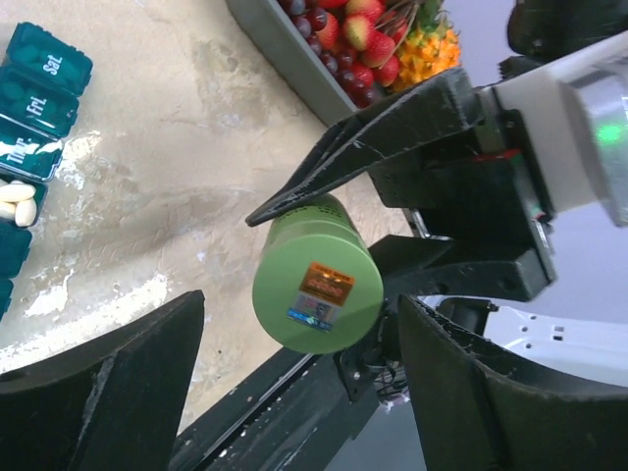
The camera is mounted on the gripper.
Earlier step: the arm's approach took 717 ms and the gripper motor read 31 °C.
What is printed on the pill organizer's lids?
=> They have abbreviated day names in white, such as Fri and Sat.
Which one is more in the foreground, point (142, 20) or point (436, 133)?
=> Point (436, 133).
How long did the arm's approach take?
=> 717 ms
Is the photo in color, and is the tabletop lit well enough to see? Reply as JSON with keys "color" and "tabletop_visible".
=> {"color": true, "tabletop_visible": true}
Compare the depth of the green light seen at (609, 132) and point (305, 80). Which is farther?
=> Point (305, 80).
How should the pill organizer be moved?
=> Keep it level so no pills spill.
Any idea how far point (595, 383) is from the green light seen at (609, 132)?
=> Approx. 6.6cm.
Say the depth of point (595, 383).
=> Approx. 6.8cm.
